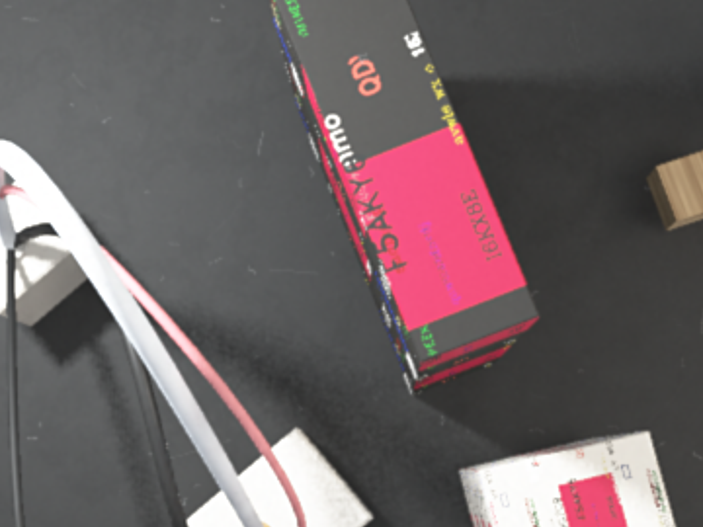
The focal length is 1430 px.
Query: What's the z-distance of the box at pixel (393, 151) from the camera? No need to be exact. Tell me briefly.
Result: The box at pixel (393, 151) sits about 61 centimeters away.
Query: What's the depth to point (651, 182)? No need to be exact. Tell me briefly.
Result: 89 centimeters, roughly.
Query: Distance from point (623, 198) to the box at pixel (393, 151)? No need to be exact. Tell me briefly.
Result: I'd say 32 centimeters.
